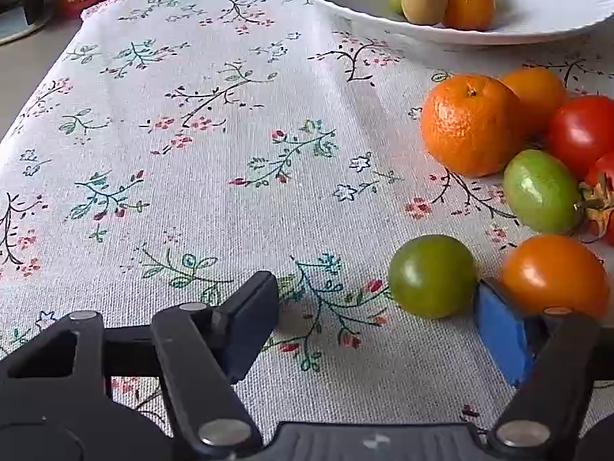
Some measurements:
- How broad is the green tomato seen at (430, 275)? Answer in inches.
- 1.0in
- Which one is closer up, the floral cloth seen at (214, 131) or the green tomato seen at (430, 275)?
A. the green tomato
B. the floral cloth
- A. the green tomato
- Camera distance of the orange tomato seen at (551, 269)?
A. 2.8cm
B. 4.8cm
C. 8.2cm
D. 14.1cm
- D. 14.1cm
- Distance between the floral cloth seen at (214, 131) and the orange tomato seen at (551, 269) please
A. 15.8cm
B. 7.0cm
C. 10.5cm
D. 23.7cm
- A. 15.8cm
